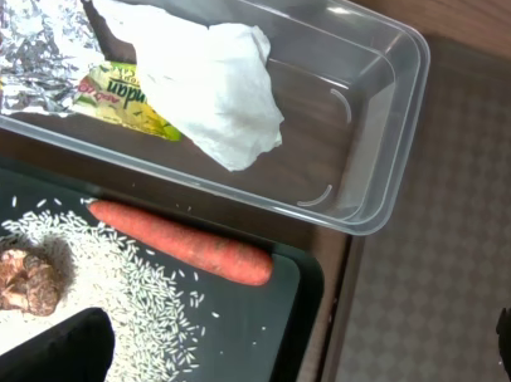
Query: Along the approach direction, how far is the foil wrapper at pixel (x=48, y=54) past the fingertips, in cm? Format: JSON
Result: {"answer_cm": 22.1}
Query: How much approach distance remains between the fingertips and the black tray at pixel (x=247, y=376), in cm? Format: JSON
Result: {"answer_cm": 13.7}
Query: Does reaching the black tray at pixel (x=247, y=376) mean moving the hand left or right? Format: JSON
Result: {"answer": "left"}
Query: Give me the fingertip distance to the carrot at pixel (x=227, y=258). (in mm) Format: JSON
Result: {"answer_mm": 197}
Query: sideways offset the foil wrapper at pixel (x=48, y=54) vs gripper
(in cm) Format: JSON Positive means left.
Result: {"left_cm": 18.0}
